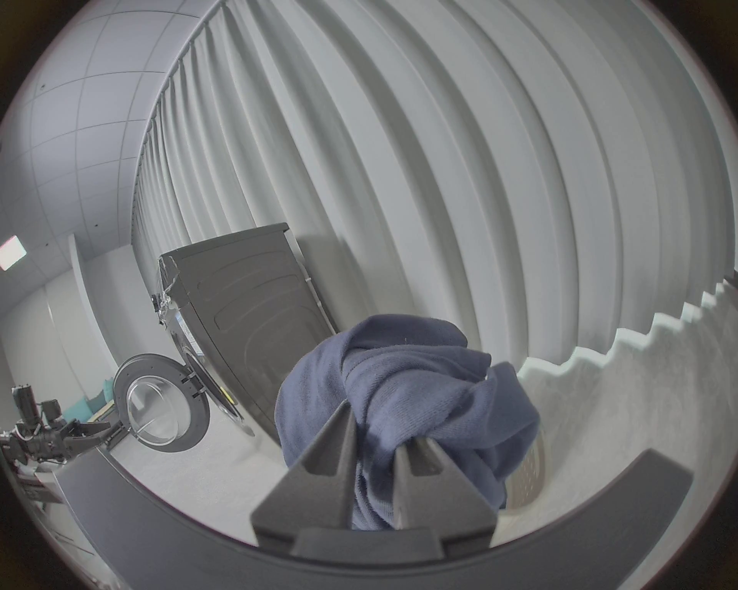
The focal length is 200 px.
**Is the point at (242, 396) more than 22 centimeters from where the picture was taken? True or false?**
True

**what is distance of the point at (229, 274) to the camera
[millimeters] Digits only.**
439

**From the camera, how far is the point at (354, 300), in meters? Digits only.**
0.838

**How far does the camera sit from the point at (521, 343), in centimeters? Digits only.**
62.0

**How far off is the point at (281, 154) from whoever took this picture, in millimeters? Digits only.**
667

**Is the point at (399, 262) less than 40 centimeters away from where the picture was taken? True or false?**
False

